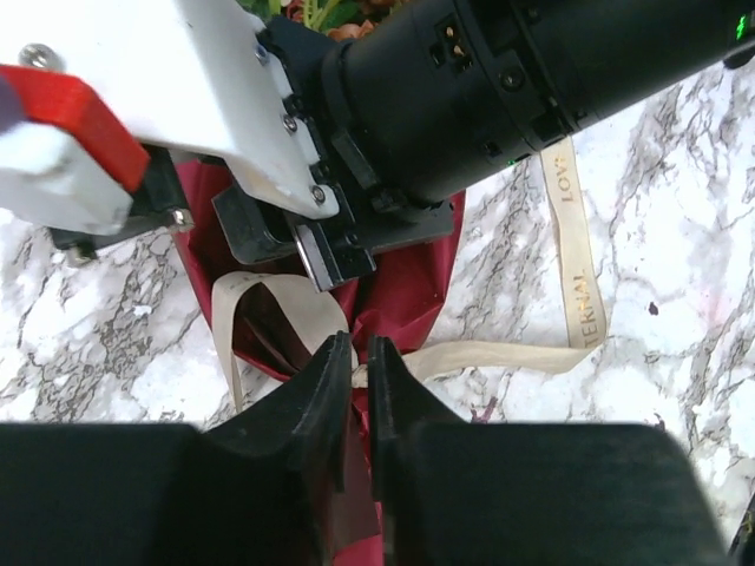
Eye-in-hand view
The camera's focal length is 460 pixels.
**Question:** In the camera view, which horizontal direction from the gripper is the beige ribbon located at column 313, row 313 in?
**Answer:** left

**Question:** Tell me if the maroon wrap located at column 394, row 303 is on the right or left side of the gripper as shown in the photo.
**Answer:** right

